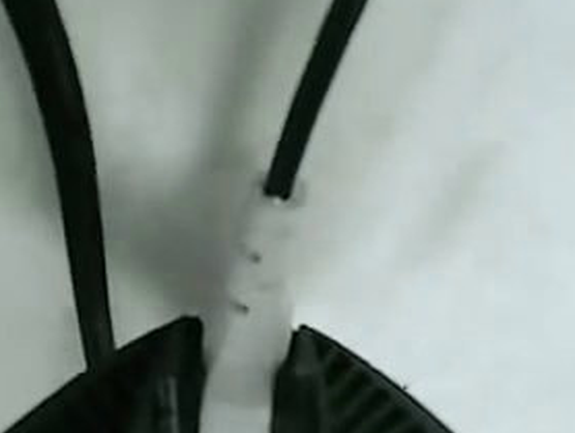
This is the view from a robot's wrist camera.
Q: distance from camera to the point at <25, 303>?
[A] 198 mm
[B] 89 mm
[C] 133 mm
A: C
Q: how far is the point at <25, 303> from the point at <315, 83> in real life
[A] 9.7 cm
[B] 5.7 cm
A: B
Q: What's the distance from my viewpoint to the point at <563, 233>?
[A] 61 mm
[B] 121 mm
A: B
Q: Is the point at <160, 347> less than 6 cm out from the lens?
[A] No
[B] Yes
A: A
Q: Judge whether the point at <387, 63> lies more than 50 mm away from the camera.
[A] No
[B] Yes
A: B
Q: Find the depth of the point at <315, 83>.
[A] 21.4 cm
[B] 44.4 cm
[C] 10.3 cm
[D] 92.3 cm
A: C
